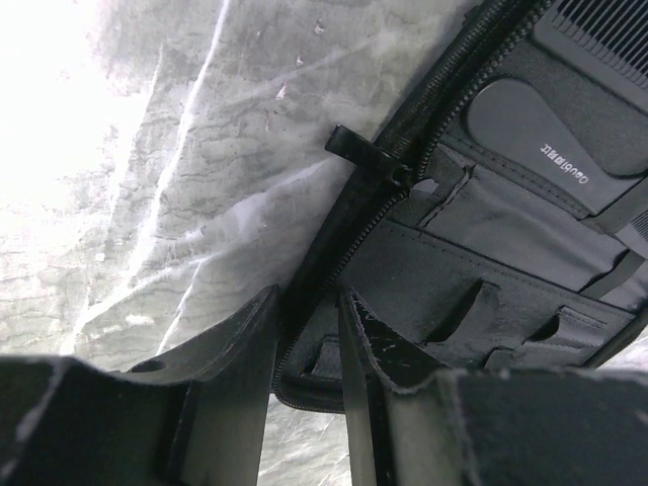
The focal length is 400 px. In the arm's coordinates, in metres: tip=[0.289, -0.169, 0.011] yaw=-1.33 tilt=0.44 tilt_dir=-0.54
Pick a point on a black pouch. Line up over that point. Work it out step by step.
Black pouch: at (487, 227)
Where the gripper would land: (306, 292)
Gap right in the image ≈ 0.079 m
Gap up in the image ≈ 0.015 m
Image right, in the arm's axes = (cos(yaw), sin(yaw)) = (cos(-1.33), sin(-1.33)) = (0.238, -0.971)
Image up, in the arm's axes = (-sin(yaw), cos(yaw)) = (0.971, 0.238)
Move = gap right × image right + gap up × image up = 0.079 × (0.238, -0.971) + 0.015 × (0.971, 0.238) = (0.033, -0.073) m
Target = tip + move = (0.289, -0.169) + (0.033, -0.073) = (0.322, -0.242) m
Length of the move = √(0.033² + (-0.073)²) = 0.080 m
Lined up to begin with (within 0.02 m)? 0.080 ≥ 0.02, so no
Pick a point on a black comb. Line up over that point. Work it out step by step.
Black comb: at (599, 35)
Where the gripper would land: (306, 292)
Gap right in the image ≈ 0.097 m
Gap up in the image ≈ 0.085 m
Image right, in the arm's axes = (cos(yaw), sin(yaw)) = (cos(-1.33), sin(-1.33)) = (0.238, -0.971)
Image up, in the arm's axes = (-sin(yaw), cos(yaw)) = (0.971, 0.238)
Move = gap right × image right + gap up × image up = 0.097 × (0.238, -0.971) + 0.085 × (0.971, 0.238) = (0.106, -0.074) m
Target = tip + move = (0.289, -0.169) + (0.106, -0.074) = (0.395, -0.243) m
Length of the move = √(0.106² + (-0.074)²) = 0.129 m
Lined up to begin with (within 0.02 m)? 0.129 ≥ 0.02, so no
